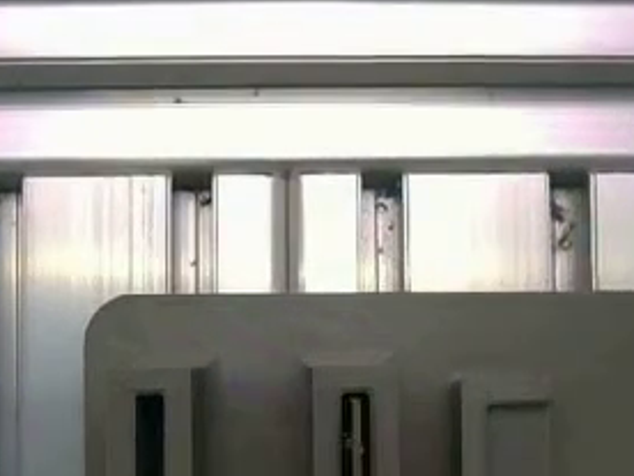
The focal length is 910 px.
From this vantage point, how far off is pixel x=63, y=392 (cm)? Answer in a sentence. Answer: The camera is separated from pixel x=63, y=392 by 18.4 centimetres.
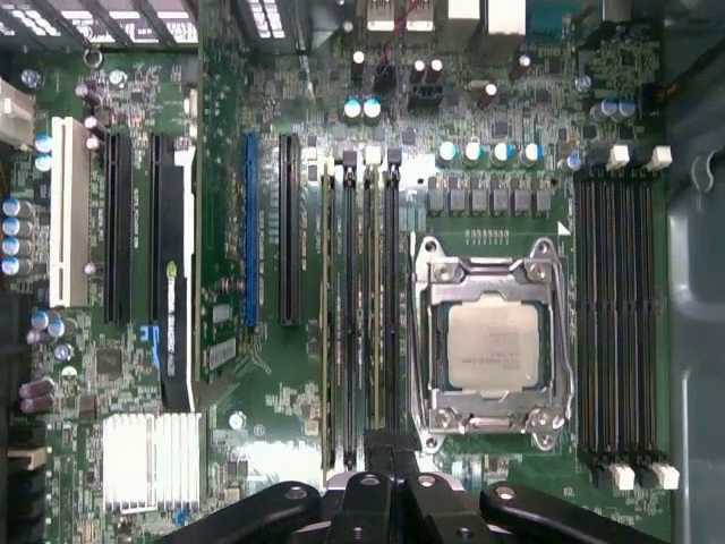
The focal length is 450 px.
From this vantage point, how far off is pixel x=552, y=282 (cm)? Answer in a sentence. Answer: The camera is separated from pixel x=552, y=282 by 21.7 centimetres.
